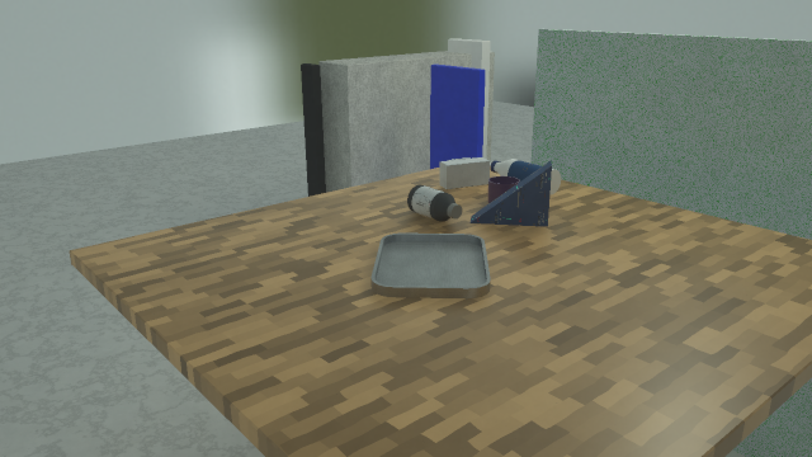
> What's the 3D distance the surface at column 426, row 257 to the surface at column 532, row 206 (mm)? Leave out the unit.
277
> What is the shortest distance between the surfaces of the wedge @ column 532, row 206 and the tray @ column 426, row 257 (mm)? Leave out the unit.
113
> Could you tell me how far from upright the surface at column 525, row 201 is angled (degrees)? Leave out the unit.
0
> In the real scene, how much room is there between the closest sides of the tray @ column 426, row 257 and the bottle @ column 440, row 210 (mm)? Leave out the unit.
83
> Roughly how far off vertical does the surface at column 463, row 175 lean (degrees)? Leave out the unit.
0
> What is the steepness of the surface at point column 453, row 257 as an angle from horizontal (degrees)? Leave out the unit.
0
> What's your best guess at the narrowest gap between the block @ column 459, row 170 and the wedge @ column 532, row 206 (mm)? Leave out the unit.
204
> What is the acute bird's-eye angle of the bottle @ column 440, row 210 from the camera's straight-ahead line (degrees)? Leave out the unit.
39
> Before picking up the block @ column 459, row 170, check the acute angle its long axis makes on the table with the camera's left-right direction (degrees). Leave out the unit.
22
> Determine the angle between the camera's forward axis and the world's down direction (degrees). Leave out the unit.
71
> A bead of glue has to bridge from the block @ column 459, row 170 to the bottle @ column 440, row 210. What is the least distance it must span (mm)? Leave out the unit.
158
